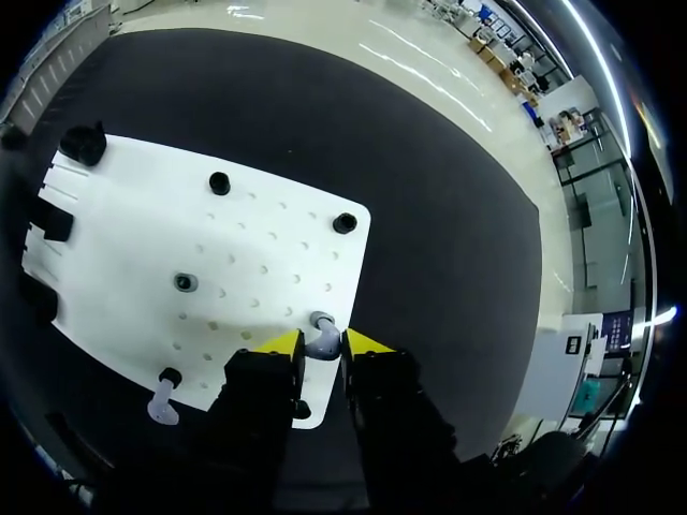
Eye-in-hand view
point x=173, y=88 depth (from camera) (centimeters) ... 12.2
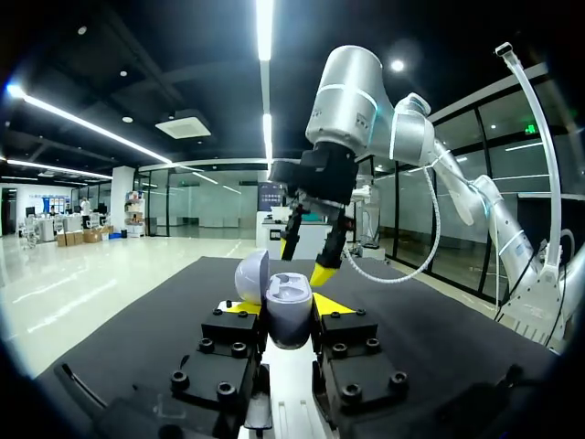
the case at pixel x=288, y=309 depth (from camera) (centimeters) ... 9.3
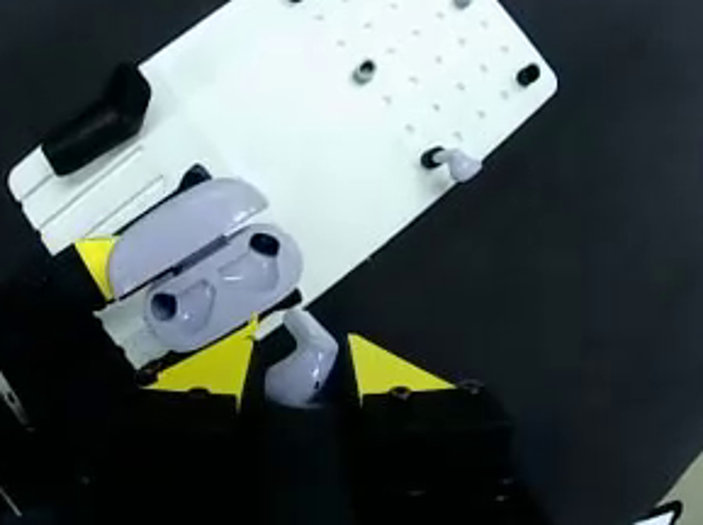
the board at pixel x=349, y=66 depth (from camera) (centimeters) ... 26.6
